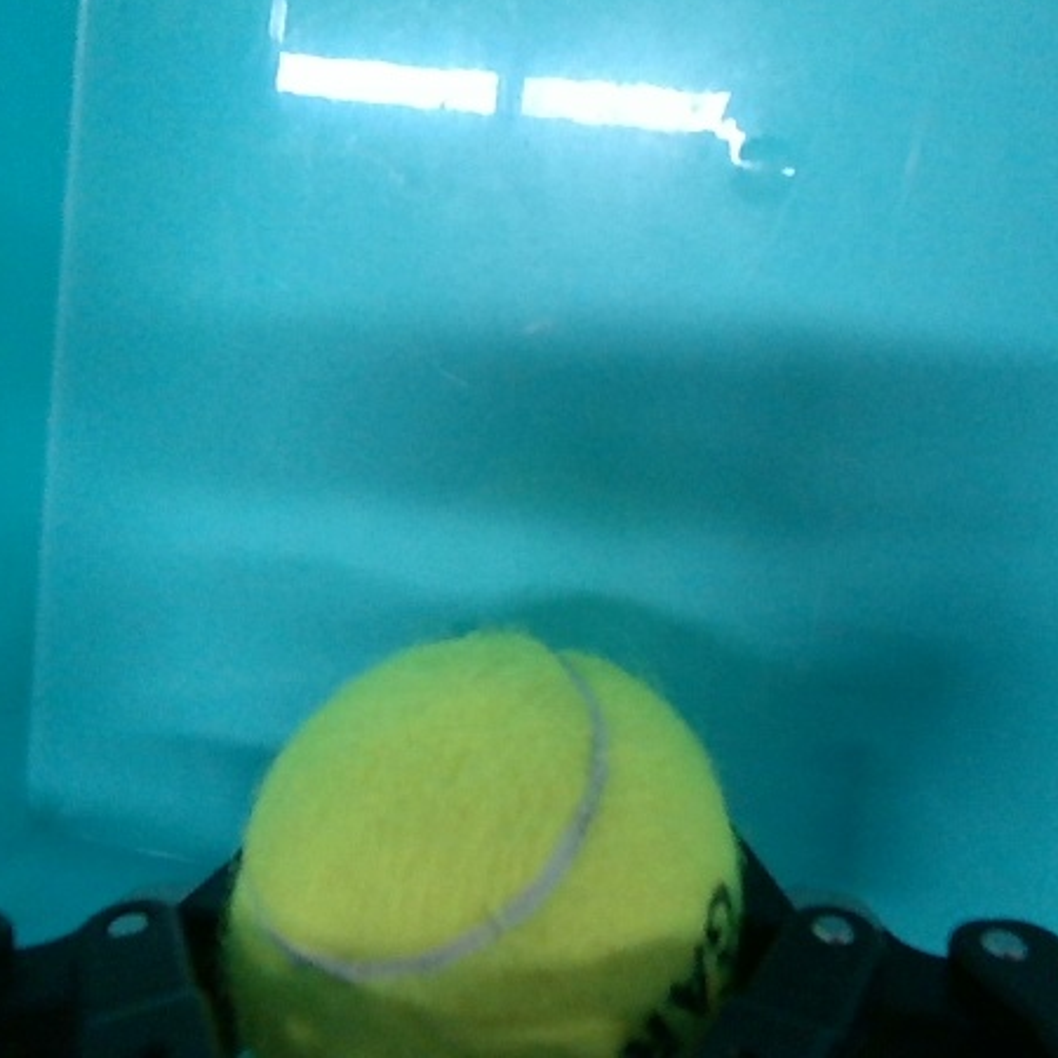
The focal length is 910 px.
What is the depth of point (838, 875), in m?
0.176
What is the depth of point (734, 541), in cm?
15.9
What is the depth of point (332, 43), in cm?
14.0
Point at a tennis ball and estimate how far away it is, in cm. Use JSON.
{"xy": [490, 868], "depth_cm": 9.1}
